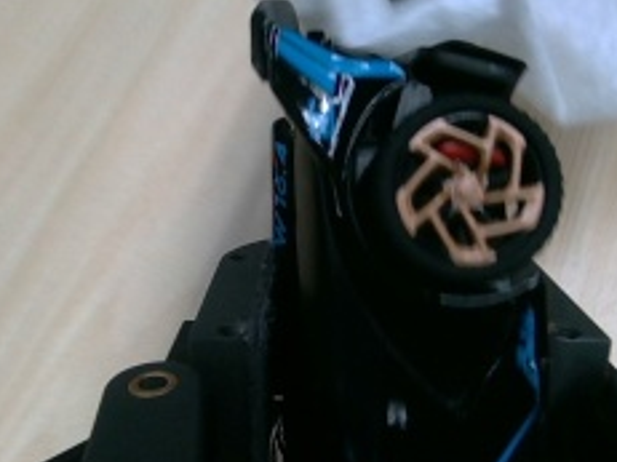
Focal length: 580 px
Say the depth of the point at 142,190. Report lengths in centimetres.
From the viewpoint of this photo, the point at 142,190 is 18.1cm away.
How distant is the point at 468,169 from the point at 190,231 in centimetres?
The straight-line distance between the point at 190,231 and the point at 468,169 is 11.9cm.
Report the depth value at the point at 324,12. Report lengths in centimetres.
The point at 324,12 is at a depth of 7.8cm.
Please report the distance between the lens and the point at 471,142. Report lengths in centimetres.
From where the picture was taken, the point at 471,142 is about 6.7cm away.
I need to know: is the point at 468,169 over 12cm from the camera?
Nope.
